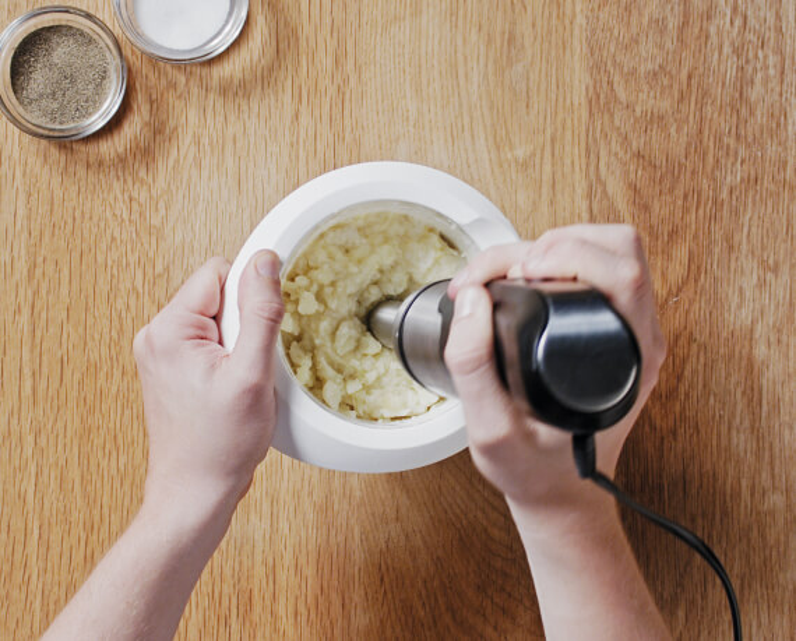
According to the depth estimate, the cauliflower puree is 83.4 centimeters from the camera.
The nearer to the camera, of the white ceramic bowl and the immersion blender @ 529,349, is the immersion blender.
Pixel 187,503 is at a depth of 81.9 centimeters.
